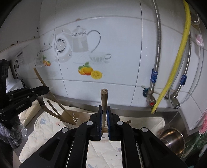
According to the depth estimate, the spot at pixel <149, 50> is 8.2 inches from the camera.
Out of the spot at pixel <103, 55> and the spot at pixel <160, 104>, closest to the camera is the spot at pixel <103, 55>.
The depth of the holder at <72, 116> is 12.4 inches.
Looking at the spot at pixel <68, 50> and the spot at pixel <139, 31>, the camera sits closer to the spot at pixel <139, 31>.
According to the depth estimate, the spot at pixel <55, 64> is 12.4 inches from the camera.
